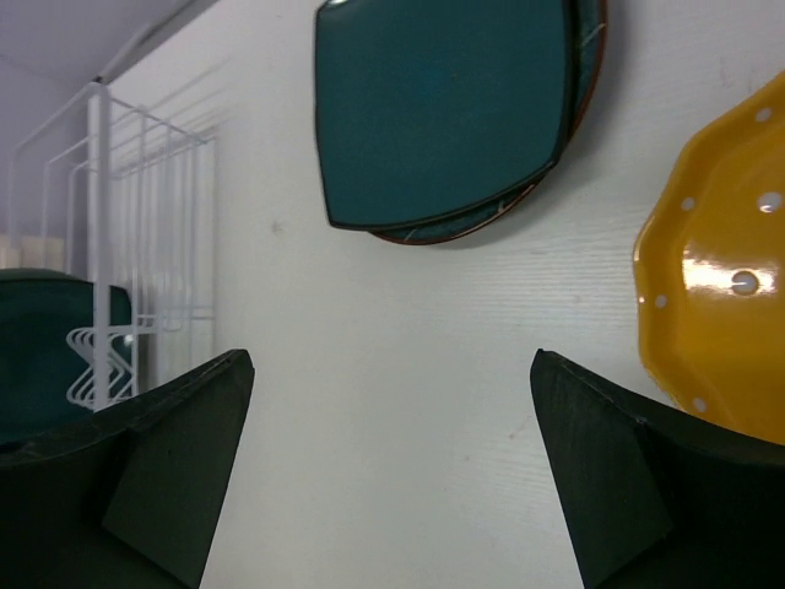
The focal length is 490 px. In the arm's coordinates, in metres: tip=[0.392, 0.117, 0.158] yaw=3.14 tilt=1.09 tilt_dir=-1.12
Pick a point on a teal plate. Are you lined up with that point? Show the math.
Teal plate: at (442, 104)
Where the gripper would land if lowered straight down: (569, 343)
Offset right in the picture ≈ -0.059 m
Offset up in the picture ≈ 0.142 m
Picture right, in the arm's axes = (cos(yaw), sin(yaw)) = (cos(3.14), sin(3.14)) = (-1.000, 0.002)
Picture up, in the arm's axes = (-sin(yaw), cos(yaw)) = (-0.002, -1.000)
Move = offset right × picture right + offset up × picture up = -0.059 × (-1.000, 0.002) + 0.142 × (-0.002, -1.000) = (0.059, -0.142) m
Goal = tip + move = (0.392, 0.117) + (0.059, -0.142) = (0.451, -0.025) m
Length of the move = √(0.059² + (-0.142)²) = 0.154 m
Lined up (within 0.02 m)? 0.154 ≥ 0.02, so no
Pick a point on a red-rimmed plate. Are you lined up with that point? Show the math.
Red-rimmed plate: at (472, 226)
Where the gripper would land if lowered straight down: (569, 343)
Offset right in the picture ≈ -0.041 m
Offset up in the picture ≈ 0.066 m
Picture right, in the arm's axes = (cos(yaw), sin(yaw)) = (cos(3.14), sin(3.14)) = (-1.000, 0.002)
Picture up, in the arm's axes = (-sin(yaw), cos(yaw)) = (-0.002, -1.000)
Move = offset right × picture right + offset up × picture up = -0.041 × (-1.000, 0.002) + 0.066 × (-0.002, -1.000) = (0.041, -0.066) m
Goal = tip + move = (0.392, 0.117) + (0.041, -0.066) = (0.433, 0.051) m
Length of the move = √(0.041² + (-0.066)²) = 0.078 m
Lined up (within 0.02 m)? 0.078 ≥ 0.02, so no
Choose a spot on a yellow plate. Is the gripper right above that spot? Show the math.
Yellow plate: at (724, 319)
Where the gripper would land if lowered straight down: (569, 343)
Offset right in the picture ≈ 0.072 m
Offset up in the picture ≈ 0.012 m
Picture right, in the arm's axes = (cos(yaw), sin(yaw)) = (cos(3.14), sin(3.14)) = (-1.000, 0.002)
Picture up, in the arm's axes = (-sin(yaw), cos(yaw)) = (-0.002, -1.000)
Move = offset right × picture right + offset up × picture up = 0.072 × (-1.000, 0.002) + 0.012 × (-0.002, -1.000) = (-0.072, -0.012) m
Goal = tip + move = (0.392, 0.117) + (-0.072, -0.012) = (0.320, 0.105) m
Length of the move = √((-0.072)² + (-0.012)²) = 0.073 m
Lined up (within 0.02 m)? 0.073 ≥ 0.02, so no
